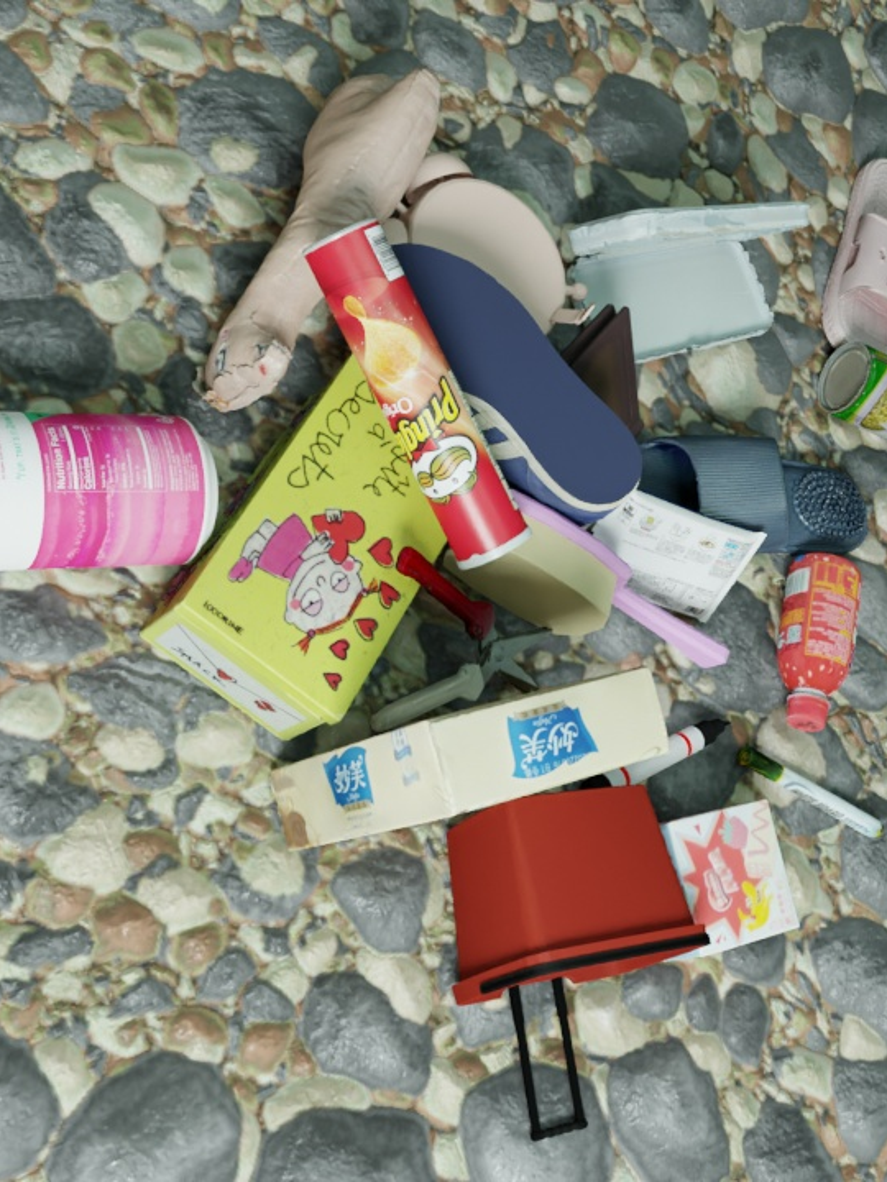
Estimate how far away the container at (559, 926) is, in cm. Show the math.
Edges: (577, 789), (577, 1129)
Physical span ≈ 21.5 cm
Span in pixels = 1129 - 789 = 340 px
Focal length ≈ 1510 px
Distance from the camera = focal length × physical span / span in pixels = 1510 × 21.5 / 340 = 95.5 cm
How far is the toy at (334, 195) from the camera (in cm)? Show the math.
Edges: (402, 76), (234, 411)
Physical span ≈ 24.9 cm
Span in pixels = √((402 - 234)² + (411 - 76)²) = 375 px
Distance from the camera = focal length × physical span / span in pixels = 1510 × 24.9 / 375 = 100.3 cm
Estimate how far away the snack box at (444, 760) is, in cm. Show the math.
Edges: (278, 815), (660, 705)
Physical span ≈ 23.5 cm
Span in pixels = √((660 - 278)² + (815 - 705)²) = 398 px
Distance from the camera = focal length × physical span / span in pixels = 1510 × 23.5 / 398 = 89.2 cm
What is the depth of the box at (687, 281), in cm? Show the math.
Edges: (572, 275), (809, 221)
Physical span ≈ 19.3 cm
Span in pixels = √((809 - 572)² + (275 - 221)²) = 243 px
Distance from the camera = focal length × physical span / span in pixels = 1510 × 19.3 / 243 = 119.9 cm
